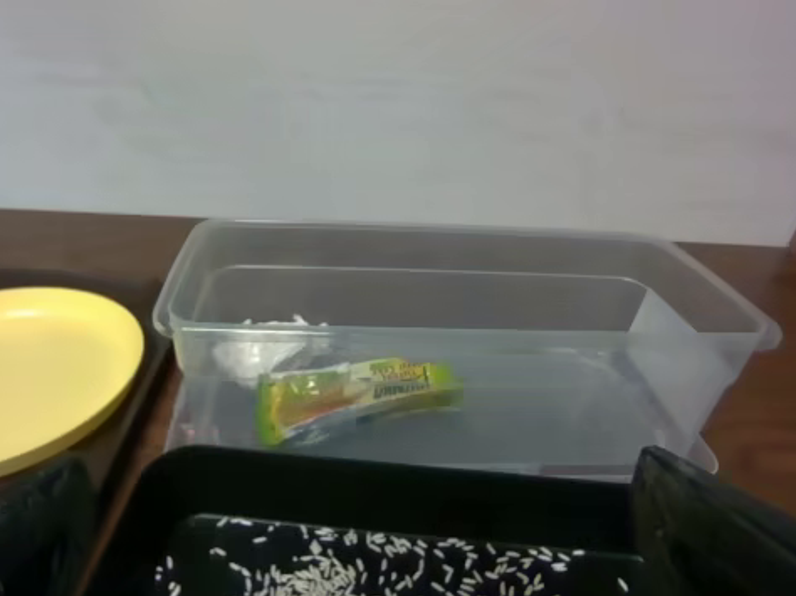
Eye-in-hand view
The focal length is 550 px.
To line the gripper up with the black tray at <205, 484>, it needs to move 0.07 metres left.
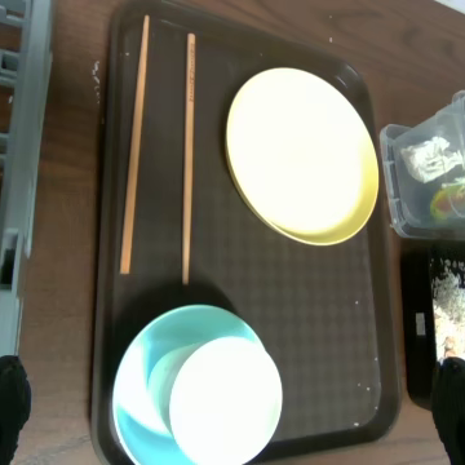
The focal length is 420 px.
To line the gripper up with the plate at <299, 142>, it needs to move 0.08 metres right.
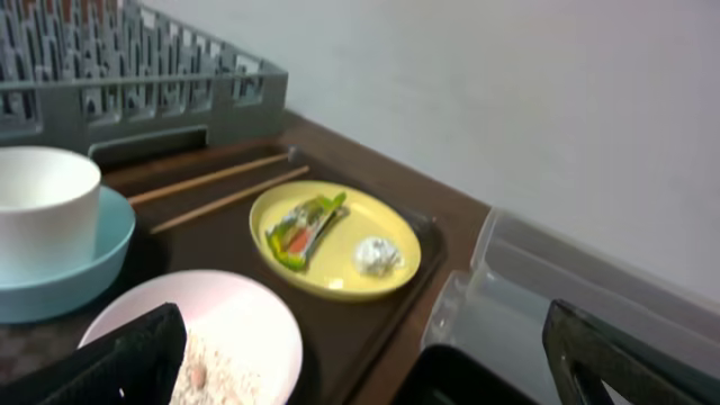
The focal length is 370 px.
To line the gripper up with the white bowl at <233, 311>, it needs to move 0.09 metres left.
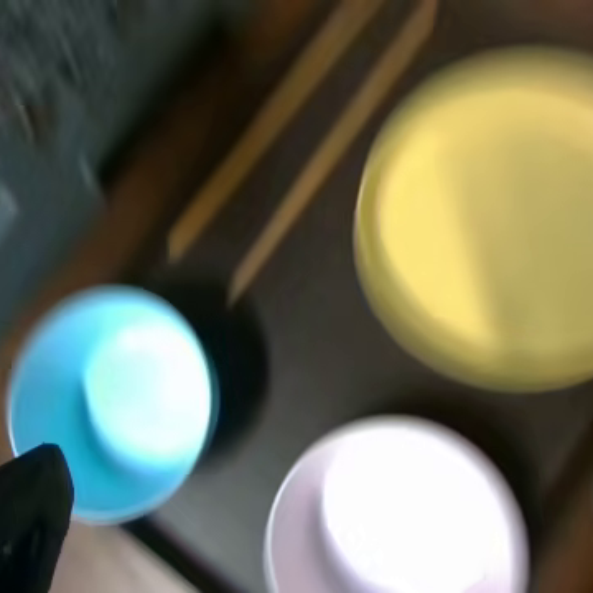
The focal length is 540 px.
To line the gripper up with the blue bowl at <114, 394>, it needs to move 0.13 metres left.
